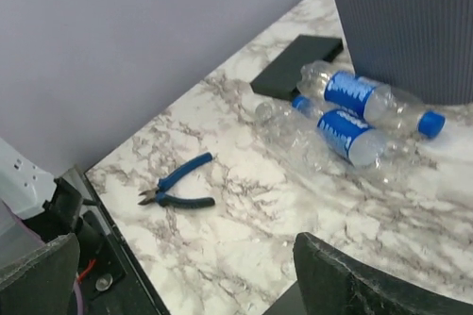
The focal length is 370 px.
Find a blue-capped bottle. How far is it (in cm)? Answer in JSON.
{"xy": [395, 111], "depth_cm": 51.0}
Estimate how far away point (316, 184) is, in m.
0.525
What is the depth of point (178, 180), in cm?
66.4
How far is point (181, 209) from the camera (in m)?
0.615
